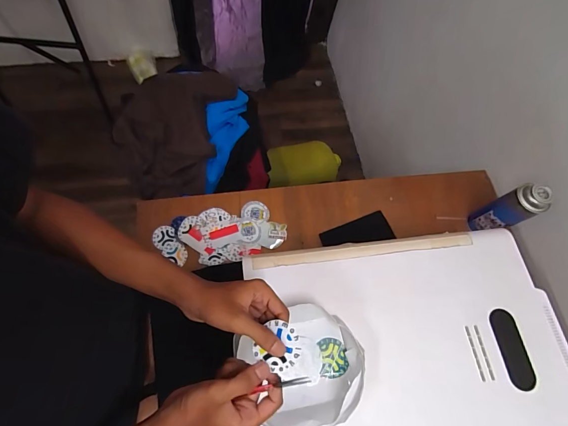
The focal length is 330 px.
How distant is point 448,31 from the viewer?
4.279ft

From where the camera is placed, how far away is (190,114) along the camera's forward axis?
0.96 meters

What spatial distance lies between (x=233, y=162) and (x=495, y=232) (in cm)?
68.9

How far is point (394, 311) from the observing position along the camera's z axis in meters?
0.58

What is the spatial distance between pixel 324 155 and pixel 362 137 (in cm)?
43.3

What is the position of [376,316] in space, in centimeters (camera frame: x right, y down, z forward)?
(15.4, 17.6, 57.3)

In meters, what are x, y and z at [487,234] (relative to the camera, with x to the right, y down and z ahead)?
(0.378, 0.040, 0.653)

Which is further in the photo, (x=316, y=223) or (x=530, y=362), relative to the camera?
(x=316, y=223)

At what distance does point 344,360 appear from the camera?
1.747ft

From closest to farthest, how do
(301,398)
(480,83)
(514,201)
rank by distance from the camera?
(301,398) → (514,201) → (480,83)

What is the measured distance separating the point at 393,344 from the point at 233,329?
0.32 metres

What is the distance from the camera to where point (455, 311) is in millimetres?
582

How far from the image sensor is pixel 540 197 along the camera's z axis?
2.272 ft

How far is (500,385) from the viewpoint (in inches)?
21.44

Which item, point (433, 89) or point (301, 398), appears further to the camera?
point (433, 89)

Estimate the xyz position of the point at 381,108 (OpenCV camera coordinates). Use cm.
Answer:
(49.5, -54.2, 175.4)

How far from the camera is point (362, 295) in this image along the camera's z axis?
58.4 centimetres

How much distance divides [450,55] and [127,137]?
1290 mm

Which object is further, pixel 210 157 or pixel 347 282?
pixel 210 157

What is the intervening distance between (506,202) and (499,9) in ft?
2.76

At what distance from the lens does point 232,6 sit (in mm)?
1703

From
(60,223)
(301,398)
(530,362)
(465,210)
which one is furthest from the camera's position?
(465,210)

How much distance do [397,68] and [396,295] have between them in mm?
1294
